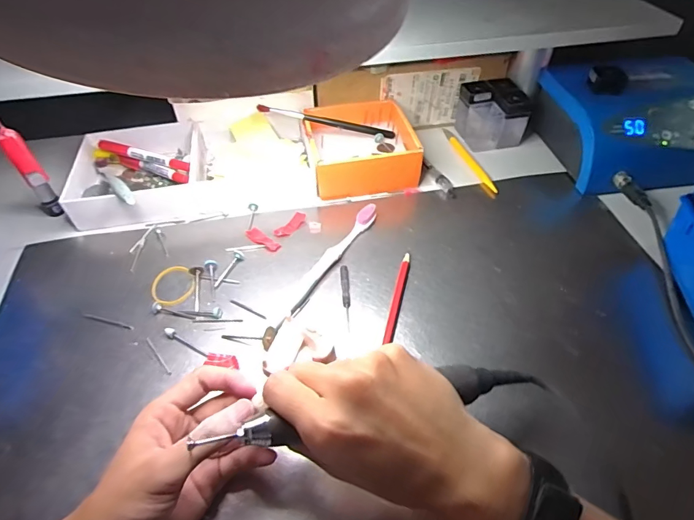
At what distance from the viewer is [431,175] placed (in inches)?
19.96

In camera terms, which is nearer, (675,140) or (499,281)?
(499,281)

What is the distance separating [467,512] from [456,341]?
0.17m

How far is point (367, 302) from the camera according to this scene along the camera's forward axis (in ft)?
1.25

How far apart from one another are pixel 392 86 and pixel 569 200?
0.25 meters

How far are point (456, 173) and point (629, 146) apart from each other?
0.18 m

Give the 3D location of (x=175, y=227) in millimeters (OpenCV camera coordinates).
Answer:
(-188, -35, 462)

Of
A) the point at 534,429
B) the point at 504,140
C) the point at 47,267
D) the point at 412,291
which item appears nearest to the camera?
the point at 534,429

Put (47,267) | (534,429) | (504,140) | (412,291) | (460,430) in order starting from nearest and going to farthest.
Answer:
(460,430) → (534,429) → (412,291) → (47,267) → (504,140)

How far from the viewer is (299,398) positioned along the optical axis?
0.679 feet

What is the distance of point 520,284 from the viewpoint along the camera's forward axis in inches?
15.45

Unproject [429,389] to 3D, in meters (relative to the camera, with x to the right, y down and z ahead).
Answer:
(0.044, 0.069, 0.224)

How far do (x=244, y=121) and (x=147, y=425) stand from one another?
402 millimetres

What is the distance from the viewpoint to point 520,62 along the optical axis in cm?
53.4

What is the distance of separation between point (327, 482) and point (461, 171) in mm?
376

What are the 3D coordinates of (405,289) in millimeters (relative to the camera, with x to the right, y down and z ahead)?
(54, 27, 386)

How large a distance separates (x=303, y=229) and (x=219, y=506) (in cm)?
26.3

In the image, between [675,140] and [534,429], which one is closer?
[534,429]

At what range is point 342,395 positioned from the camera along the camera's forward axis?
20.2cm

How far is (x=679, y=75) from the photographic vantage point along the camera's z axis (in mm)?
502

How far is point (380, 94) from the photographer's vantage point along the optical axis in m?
0.53

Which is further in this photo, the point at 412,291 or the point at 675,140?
the point at 675,140

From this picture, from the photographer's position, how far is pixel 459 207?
1.544 ft
